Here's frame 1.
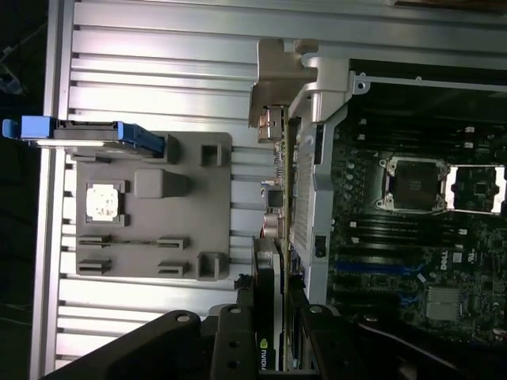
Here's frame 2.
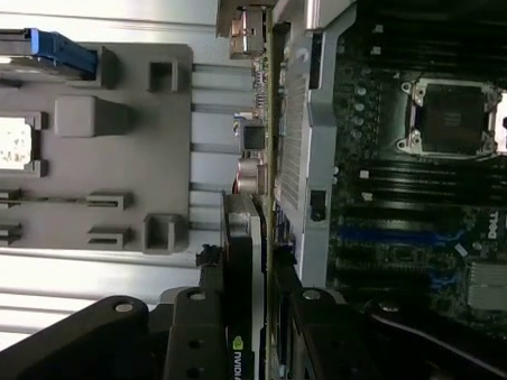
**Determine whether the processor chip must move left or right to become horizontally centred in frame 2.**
right

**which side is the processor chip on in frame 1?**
left

